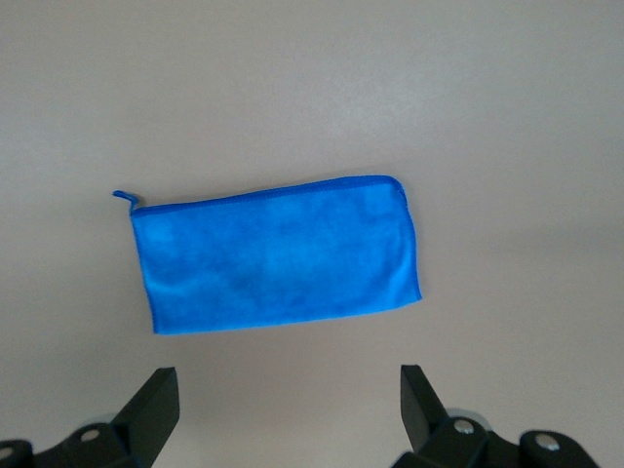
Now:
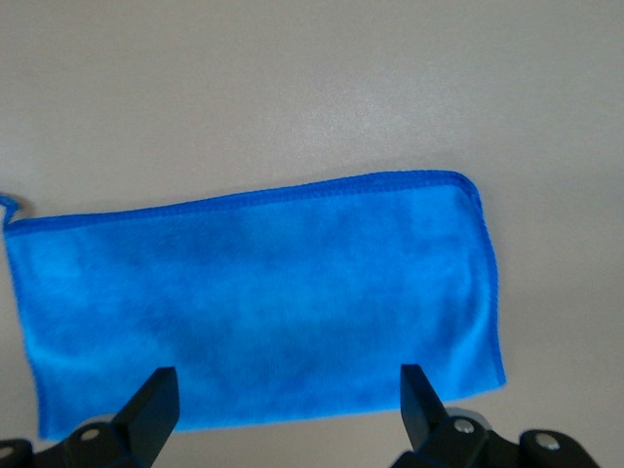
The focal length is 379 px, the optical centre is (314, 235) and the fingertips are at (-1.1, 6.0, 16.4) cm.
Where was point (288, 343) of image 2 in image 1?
[294, 277]
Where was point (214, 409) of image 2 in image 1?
[252, 316]
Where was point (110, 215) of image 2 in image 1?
[190, 204]
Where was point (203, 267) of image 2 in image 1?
[244, 234]
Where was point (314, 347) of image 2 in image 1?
[310, 279]
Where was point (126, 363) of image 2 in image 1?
[200, 290]
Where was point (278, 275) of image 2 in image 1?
[288, 237]
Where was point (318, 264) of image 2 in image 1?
[311, 231]
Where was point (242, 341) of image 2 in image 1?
[267, 276]
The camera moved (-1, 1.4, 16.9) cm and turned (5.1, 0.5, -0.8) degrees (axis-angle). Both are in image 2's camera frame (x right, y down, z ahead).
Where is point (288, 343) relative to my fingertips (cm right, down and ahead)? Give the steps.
In image 1: (294, 277)
Lens distortion: small
Without the rotation = (294, 277) rotated by (-5.1, -0.5, 0.8) degrees = (290, 311)
Disparity in y = 311 - 343 = -32 px
Pixels from centre = 311 - 235 = 76 px
Depth = (focal length * move down - pixels from centre * move ahead) / disparity = (379 * 1.4 - 76 * 16.9) / (-32) = (530.6 - 1284.4) / (-32) = -753.8 / (-32) = 23.6 cm
Right of the camera = (x - centre x) * depth / focal length = (288 - 314) * 23.6 / 379 = -1.6 cm
Down from the camera = (y - centre y) * depth / focal length = (343 - 235) * 23.6 / 379 = 6.7 cm
Offset = (right, down, depth) - fingertips = (-1.6, 6.7, 23.6) - (-1.1, 6.0, 16.4) = (-0.5, 0.7, 7.2) cm
Between the fingers? no
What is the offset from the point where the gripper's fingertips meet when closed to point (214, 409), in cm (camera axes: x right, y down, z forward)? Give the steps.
In image 1: (252, 316)
Lens distortion: small
Without the rotation = (252, 316) rotated by (-5.1, -0.5, 0.8) degrees = (246, 351)
Disparity in y = 351 - 409 = -58 px
Pixels from centre = 351 - 235 = 116 px
Depth = (focal length * move down - pixels from centre * move ahead) / disparity = (379 * 1.4 - 116 * 16.9) / (-58) = (530.6 - 1960.4) / (-58) = -1429.8 / (-58) = 24.7 cm
Right of the camera = (x - centre x) * depth / focal length = (214 - 314) * 24.7 / 379 = -6.5 cm
Down from the camera = (y - centre y) * depth / focal length = (409 - 235) * 24.7 / 379 = 11.3 cm
Offset = (right, down, depth) - fingertips = (-6.5, 11.3, 24.7) - (-1.1, 6.0, 16.4) = (-5.4, 5.3, 8.3) cm
Between the fingers? no
